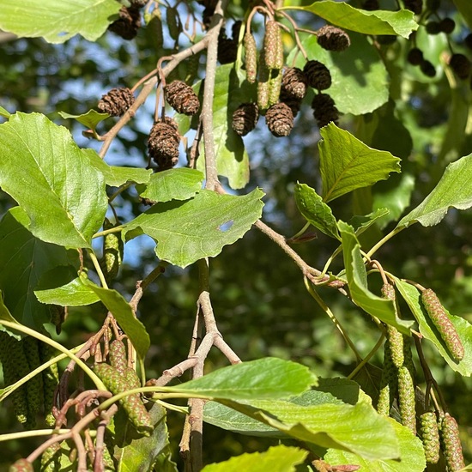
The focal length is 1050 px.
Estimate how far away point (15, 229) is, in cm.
38.5
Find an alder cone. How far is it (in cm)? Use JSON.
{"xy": [164, 144], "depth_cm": 40.3}
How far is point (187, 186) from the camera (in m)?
0.37
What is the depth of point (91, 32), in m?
0.46
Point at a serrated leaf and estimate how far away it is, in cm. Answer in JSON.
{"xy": [328, 426], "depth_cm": 30.3}
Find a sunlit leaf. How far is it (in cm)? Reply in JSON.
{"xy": [197, 225], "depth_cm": 36.7}
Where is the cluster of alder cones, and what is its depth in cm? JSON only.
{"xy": [286, 82], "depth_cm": 42.5}
